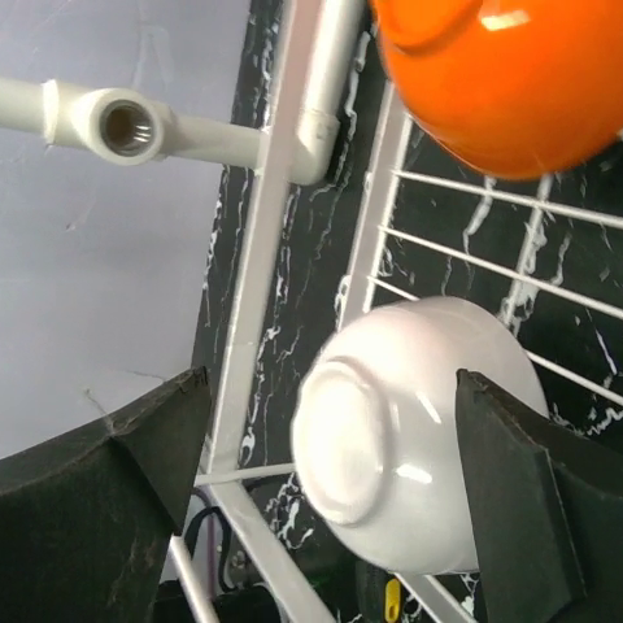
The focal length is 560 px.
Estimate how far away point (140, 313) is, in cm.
59.5
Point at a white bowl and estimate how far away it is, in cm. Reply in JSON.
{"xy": [374, 422], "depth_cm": 18.9}
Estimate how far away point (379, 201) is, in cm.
26.6
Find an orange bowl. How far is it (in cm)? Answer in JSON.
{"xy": [527, 77], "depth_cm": 16.0}
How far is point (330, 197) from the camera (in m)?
0.39
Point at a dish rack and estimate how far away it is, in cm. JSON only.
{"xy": [290, 587], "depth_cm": 21.5}
